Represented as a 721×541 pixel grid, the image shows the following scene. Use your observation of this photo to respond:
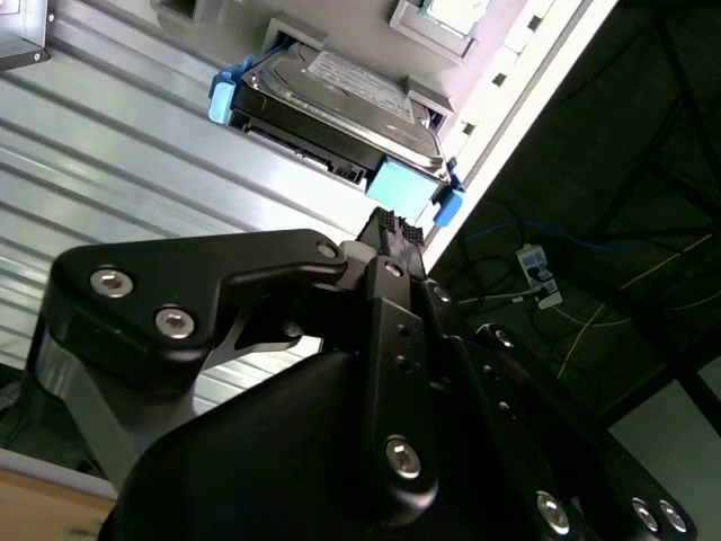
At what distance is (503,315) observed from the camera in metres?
1.445

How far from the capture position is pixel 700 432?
1.379m

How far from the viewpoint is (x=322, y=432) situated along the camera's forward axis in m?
0.071

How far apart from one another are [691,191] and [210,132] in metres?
1.100

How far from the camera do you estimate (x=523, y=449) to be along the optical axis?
76 mm

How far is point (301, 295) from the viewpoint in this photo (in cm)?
10.7

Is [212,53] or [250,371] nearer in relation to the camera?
[212,53]

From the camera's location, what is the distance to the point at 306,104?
0.186 m

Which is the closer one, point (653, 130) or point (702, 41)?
point (702, 41)

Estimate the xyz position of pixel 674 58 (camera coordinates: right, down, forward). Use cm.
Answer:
(72.7, -48.4, 101.6)

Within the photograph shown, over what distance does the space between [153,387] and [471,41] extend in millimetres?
295

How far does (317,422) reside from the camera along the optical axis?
72 millimetres

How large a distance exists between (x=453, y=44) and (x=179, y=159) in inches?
8.95

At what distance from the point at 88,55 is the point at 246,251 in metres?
0.320

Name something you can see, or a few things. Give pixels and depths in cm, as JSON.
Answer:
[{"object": "disk", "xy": [339, 107], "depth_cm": 20.0}, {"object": "ribbed metal table", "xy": [136, 125], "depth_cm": 34.8}, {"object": "pale grey holder", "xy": [432, 36], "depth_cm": 28.9}]

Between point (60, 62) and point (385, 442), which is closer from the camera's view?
point (385, 442)

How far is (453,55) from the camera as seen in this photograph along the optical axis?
29.3 centimetres

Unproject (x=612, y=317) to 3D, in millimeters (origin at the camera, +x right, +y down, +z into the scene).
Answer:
(811, 157, 1415)
